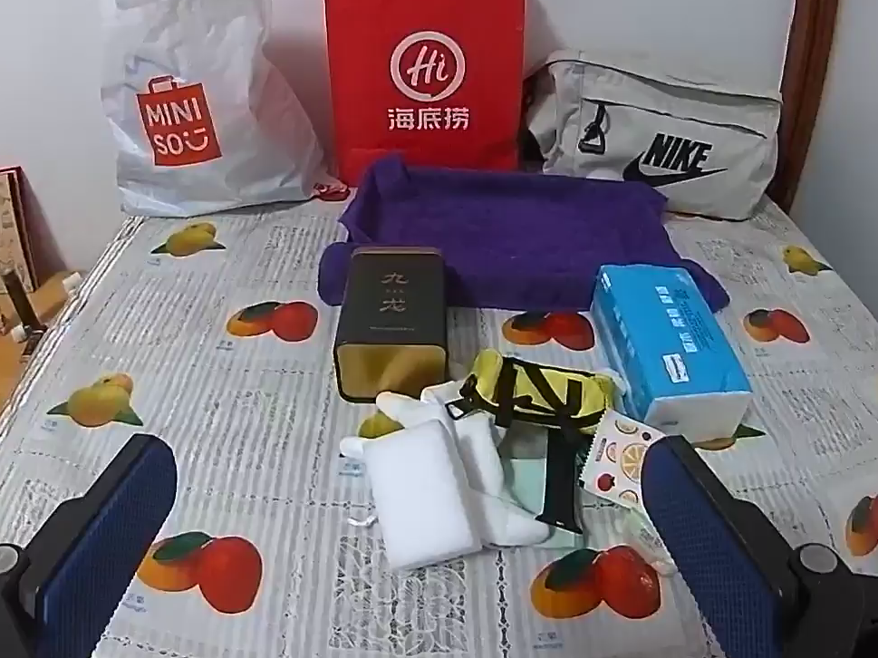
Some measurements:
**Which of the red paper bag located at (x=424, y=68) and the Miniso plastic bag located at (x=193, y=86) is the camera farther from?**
red paper bag

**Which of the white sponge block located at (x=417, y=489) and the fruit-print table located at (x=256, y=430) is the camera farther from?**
fruit-print table

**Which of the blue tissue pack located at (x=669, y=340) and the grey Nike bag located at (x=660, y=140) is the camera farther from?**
grey Nike bag

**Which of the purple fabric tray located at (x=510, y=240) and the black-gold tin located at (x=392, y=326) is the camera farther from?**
purple fabric tray

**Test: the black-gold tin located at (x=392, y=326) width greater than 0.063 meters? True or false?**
true

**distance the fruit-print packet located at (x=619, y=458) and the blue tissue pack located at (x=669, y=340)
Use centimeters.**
10.6

